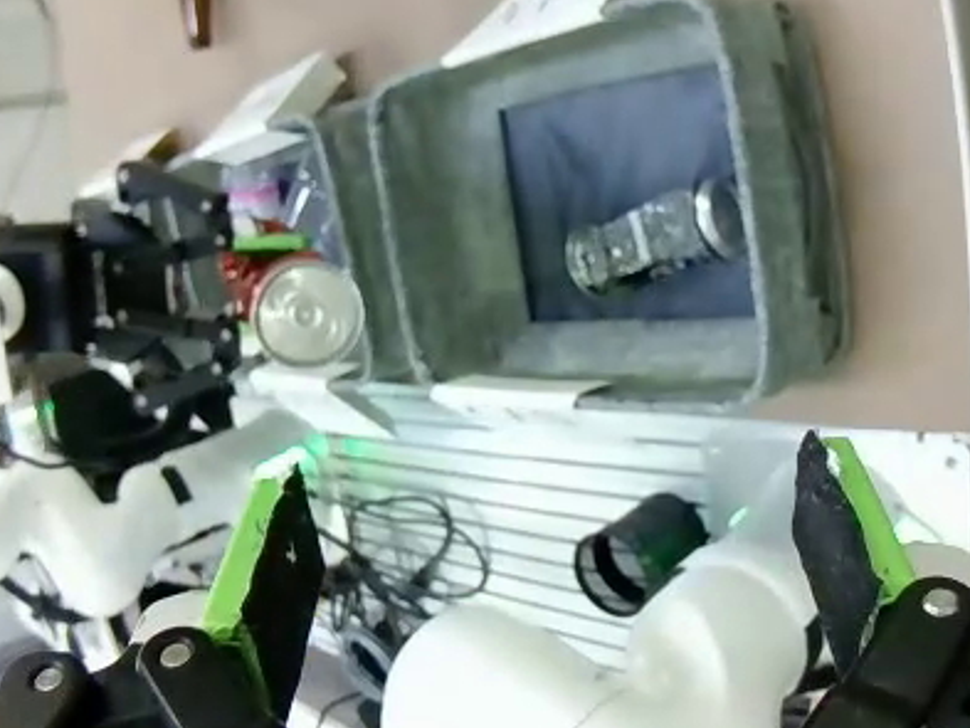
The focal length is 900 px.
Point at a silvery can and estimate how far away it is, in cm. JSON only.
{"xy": [650, 243], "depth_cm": 54.7}
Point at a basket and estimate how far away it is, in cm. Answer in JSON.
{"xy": [798, 203], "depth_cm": 46.5}
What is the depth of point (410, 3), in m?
0.71
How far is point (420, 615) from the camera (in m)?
1.10
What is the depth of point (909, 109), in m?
0.47
